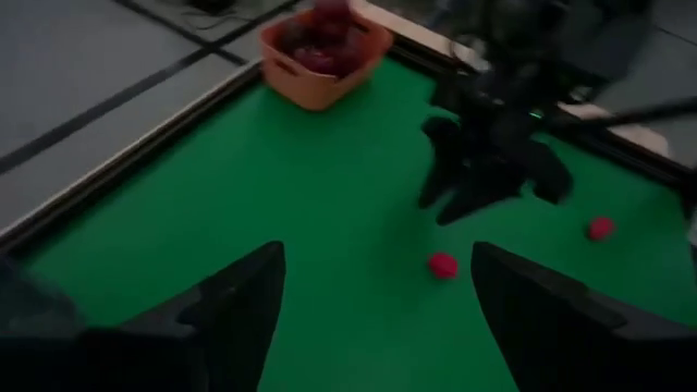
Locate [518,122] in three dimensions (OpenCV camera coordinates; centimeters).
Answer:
(15.4, -7.1, 32.2)

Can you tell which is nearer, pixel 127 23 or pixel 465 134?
pixel 465 134

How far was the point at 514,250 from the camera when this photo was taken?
47.4 cm

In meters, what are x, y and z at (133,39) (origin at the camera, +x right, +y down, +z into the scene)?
(-1.226, -0.901, 1.968)

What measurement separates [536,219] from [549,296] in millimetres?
502

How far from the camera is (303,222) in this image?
43.8cm

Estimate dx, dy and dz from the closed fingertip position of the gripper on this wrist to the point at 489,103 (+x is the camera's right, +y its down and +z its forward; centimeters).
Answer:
(11.0, -10.2, 19.5)

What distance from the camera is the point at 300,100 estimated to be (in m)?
0.54

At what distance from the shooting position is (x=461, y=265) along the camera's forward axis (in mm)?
445

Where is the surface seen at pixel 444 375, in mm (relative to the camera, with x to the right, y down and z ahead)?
(97, 182, 362)

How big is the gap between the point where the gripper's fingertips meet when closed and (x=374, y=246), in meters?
0.33

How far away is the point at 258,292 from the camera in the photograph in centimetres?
8.3

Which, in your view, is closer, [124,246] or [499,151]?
[499,151]

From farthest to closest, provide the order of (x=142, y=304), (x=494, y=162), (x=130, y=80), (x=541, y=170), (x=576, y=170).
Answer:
(x=130, y=80), (x=576, y=170), (x=142, y=304), (x=494, y=162), (x=541, y=170)

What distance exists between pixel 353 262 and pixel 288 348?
120 millimetres

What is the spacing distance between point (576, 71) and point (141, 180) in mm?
463

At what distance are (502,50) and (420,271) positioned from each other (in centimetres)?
25.5

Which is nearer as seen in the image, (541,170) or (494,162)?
(541,170)

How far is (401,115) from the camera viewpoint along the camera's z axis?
1.956 ft

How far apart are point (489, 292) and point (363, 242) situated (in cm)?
34.3

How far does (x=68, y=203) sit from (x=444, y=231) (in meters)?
0.45

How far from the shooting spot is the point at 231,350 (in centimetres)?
7.0

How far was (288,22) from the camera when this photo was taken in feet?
1.79

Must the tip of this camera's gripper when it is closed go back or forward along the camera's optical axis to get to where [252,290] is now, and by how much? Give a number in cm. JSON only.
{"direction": "back", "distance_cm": 3.1}

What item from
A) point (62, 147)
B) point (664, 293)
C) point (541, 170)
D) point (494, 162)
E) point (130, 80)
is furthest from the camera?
point (130, 80)

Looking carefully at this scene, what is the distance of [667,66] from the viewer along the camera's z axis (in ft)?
9.68

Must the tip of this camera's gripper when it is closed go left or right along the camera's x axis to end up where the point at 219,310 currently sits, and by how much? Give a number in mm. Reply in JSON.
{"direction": "left", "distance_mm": 34}
